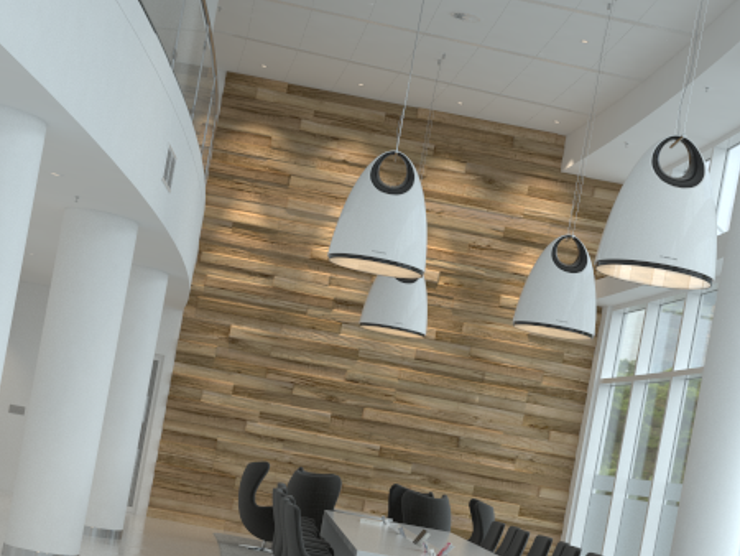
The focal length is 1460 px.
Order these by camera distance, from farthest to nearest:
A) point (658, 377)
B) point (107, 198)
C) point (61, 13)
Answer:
point (658, 377)
point (107, 198)
point (61, 13)

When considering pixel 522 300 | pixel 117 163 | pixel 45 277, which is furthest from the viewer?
pixel 45 277

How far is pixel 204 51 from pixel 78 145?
4.57 meters

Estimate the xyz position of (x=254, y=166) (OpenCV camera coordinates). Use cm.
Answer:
(-172, -162, 2205)

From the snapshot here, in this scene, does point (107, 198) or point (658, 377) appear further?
point (658, 377)

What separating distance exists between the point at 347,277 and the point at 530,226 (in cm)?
283

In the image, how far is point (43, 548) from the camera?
12448 mm

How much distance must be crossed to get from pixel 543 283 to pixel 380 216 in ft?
10.4

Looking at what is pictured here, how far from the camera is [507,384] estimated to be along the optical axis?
21.8 m

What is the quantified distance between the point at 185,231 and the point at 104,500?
3443mm

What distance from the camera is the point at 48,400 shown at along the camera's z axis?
12613 mm

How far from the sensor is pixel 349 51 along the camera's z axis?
65.5 feet

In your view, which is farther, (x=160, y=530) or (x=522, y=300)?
(x=160, y=530)

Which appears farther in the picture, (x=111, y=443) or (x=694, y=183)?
(x=111, y=443)

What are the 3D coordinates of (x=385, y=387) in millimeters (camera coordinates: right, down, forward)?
(232, 1628, 21688)

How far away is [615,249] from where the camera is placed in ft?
34.7

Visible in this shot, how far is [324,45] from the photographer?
19.9 metres

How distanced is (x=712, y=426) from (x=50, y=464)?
21.1ft

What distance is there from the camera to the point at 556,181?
22156mm

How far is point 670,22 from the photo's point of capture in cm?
1645

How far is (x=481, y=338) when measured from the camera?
71.5ft

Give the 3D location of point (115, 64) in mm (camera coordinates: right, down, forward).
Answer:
(-1674, -1385, 9873)

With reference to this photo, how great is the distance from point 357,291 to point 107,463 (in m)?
6.46
